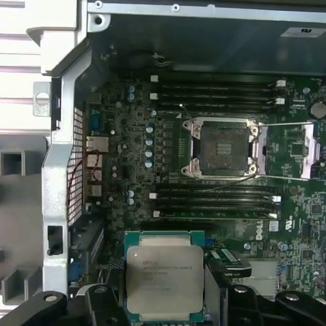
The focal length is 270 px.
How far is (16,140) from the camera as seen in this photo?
1.070ft

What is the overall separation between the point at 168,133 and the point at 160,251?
197mm

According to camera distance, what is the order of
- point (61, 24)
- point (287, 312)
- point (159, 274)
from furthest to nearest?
1. point (61, 24)
2. point (159, 274)
3. point (287, 312)

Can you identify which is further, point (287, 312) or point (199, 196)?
point (199, 196)

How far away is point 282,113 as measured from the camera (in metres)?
0.34

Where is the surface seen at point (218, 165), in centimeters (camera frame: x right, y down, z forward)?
(6.7, 0.3, 33.3)

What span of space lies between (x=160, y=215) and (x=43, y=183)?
177 millimetres

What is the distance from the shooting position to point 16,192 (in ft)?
1.08

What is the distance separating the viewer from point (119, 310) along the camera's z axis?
0.09 meters

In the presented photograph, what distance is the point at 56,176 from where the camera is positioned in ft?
0.57

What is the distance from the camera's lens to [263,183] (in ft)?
1.12

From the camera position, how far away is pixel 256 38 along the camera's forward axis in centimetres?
23.5

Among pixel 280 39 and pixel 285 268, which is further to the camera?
pixel 285 268

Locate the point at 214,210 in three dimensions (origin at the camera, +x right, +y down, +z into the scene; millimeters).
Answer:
(64, 59, 336)

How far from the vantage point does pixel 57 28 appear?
0.17 meters

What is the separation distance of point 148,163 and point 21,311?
240 millimetres

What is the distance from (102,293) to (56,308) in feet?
0.06

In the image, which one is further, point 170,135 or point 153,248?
point 170,135

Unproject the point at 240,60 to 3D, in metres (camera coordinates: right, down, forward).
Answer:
(0.082, -0.110, 0.292)

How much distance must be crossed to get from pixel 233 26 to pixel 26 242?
333mm

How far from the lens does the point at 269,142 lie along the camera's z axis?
340 millimetres

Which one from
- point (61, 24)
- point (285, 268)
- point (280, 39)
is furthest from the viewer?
point (285, 268)

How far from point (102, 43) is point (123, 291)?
0.18m
